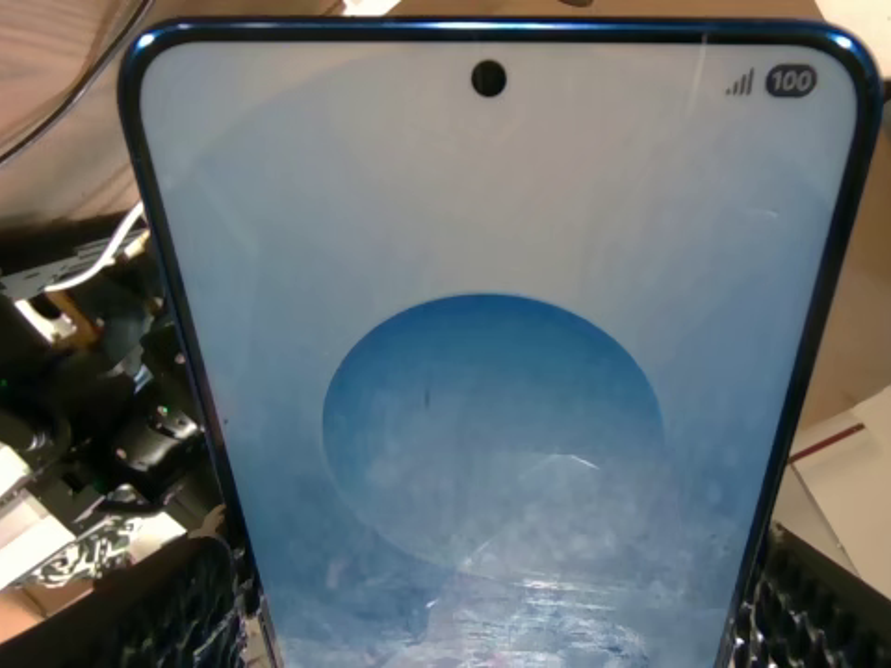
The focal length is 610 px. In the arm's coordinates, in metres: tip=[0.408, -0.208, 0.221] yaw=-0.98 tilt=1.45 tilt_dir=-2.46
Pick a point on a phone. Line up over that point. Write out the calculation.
Phone: at (503, 216)
Where the gripper would land: (496, 548)
Offset right in the picture: about 0.034 m
Offset up in the picture: about 0.012 m
Picture right, in the arm's axes = (cos(yaw), sin(yaw)) = (cos(-0.98), sin(-0.98)) = (0.557, -0.830)
Picture up, in the arm's axes = (-sin(yaw), cos(yaw)) = (0.830, 0.557)
Move = offset right * picture right + offset up * picture up = 0.034 * (0.557, -0.830) + 0.012 * (0.830, 0.557) = (0.029, -0.022) m
Target = tip + move = (0.408, -0.208) + (0.029, -0.022) = (0.437, -0.230) m
Length of the move = sqrt(0.029^2 + (-0.022)^2) = 0.036 m
Lined up before moving (within 0.02 m)? 0.036 >= 0.02, so no
